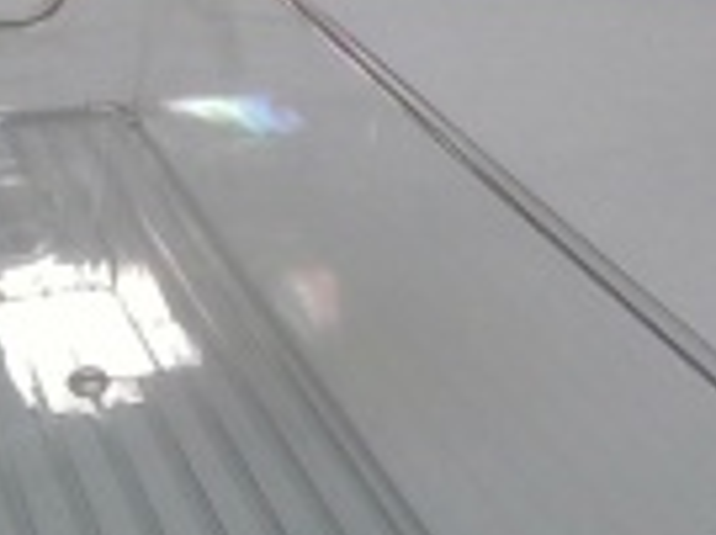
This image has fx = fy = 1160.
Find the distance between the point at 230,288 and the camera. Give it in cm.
Approx. 27.7cm

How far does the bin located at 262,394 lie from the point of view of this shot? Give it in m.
Approx. 0.247m

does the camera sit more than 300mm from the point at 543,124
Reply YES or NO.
YES

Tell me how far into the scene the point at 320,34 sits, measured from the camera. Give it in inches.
Approx. 8.8in

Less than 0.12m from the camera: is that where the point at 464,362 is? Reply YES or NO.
NO

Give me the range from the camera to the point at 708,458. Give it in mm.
Approx. 148mm

